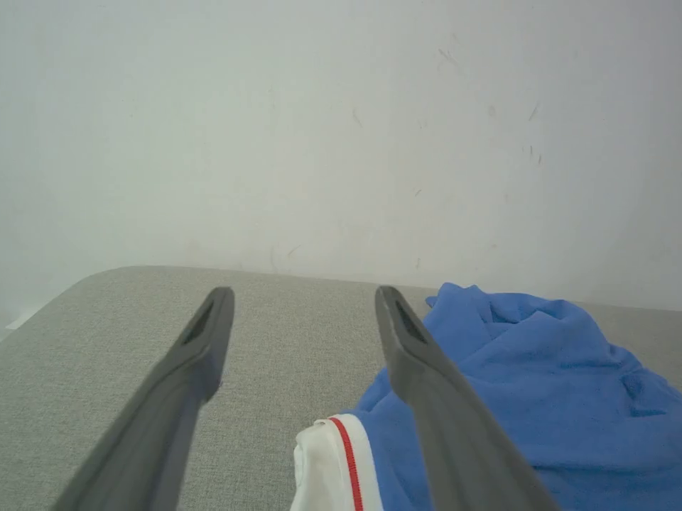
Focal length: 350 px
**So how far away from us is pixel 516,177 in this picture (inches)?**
That's 23.1 inches.

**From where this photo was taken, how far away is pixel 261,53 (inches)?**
I'd estimate 19.7 inches.

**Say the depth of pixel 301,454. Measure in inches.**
About 7.6 inches.

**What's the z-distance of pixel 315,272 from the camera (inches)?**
Roughly 25.5 inches from the viewpoint.

